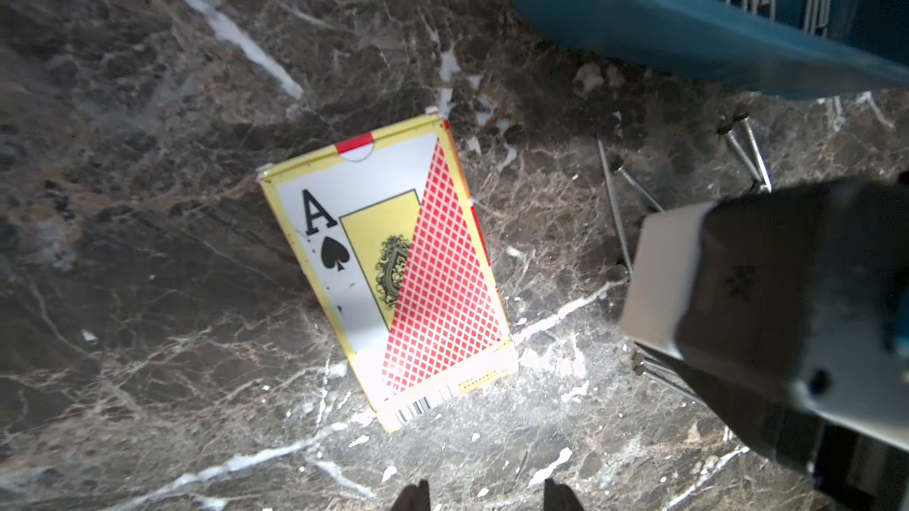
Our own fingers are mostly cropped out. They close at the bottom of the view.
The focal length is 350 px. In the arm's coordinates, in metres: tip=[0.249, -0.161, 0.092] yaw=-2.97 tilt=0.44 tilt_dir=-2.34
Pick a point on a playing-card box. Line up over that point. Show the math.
Playing-card box: pixel (371, 203)
Where the gripper would land: (439, 398)
Error right in the picture ≈ -0.022 m
Error up in the picture ≈ 0.076 m
Picture right, in the arm's axes = (cos(yaw), sin(yaw)) = (cos(-2.97), sin(-2.97)) = (-0.985, -0.171)
Picture up, in the arm's axes = (-sin(yaw), cos(yaw)) = (0.171, -0.985)
Move = error right · picture right + error up · picture up = -0.022 · (-0.985, -0.171) + 0.076 · (0.171, -0.985) = (0.035, -0.071) m
Goal = tip + move = (0.249, -0.161) + (0.035, -0.071) = (0.284, -0.232) m
Length of the move = √(0.035² + (-0.071)²) = 0.079 m
Lined up before moving (within 0.02 m)? 0.079 ≥ 0.02, so no
